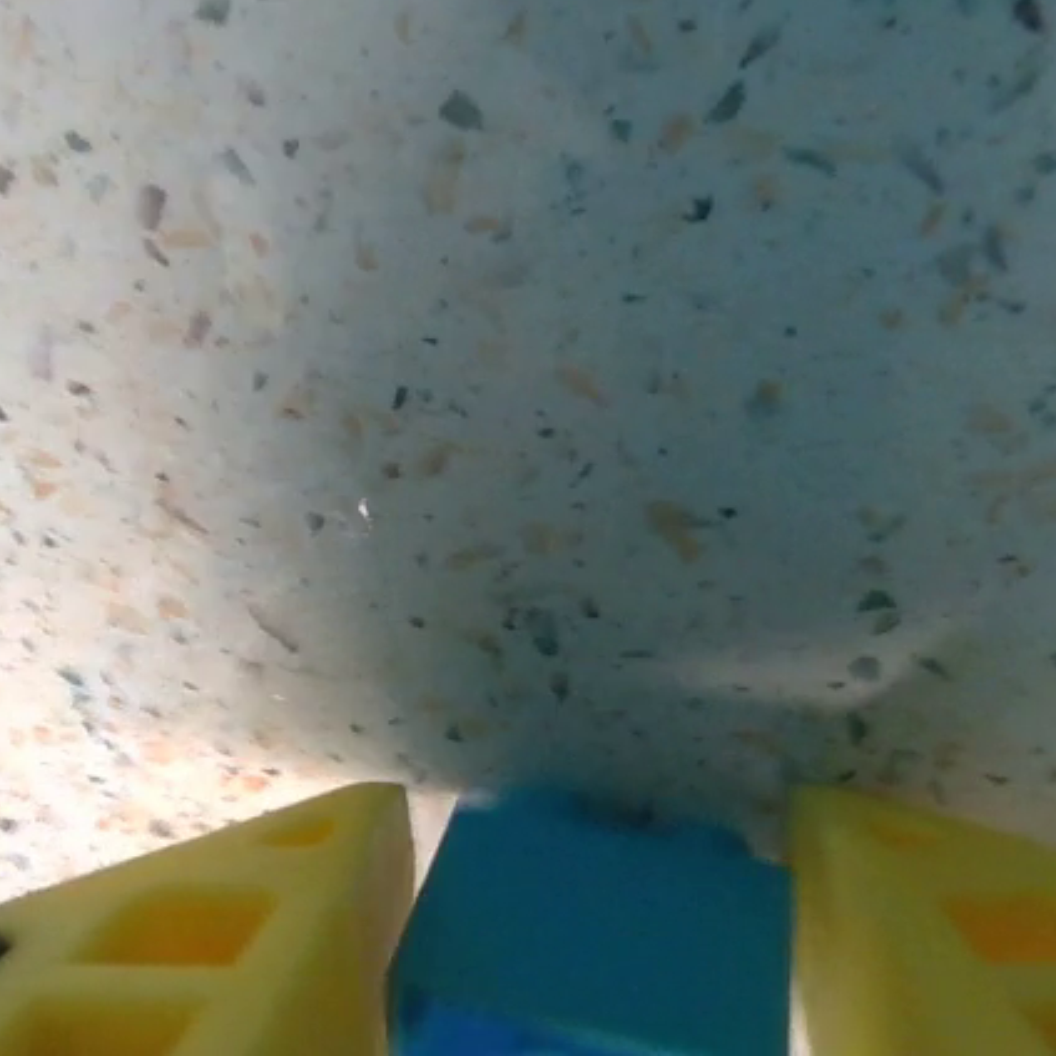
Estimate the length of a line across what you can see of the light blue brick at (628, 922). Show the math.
True size ≈ 3.3 cm
Endpoints: (409, 922), (790, 922)
Size in the image = 790 − 409 = 381 px
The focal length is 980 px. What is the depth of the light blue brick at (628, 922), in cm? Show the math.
Depth = focal length × true size / size in the image = 980 × 3.3 / 381 = 8.5 cm
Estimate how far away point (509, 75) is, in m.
0.063
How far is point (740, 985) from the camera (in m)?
0.080
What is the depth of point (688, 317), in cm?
6.8
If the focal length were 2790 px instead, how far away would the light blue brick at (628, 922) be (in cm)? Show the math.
Depth = focal length × true size / size in the image = 2790 × 3.3 / 381 = 24.2 cm
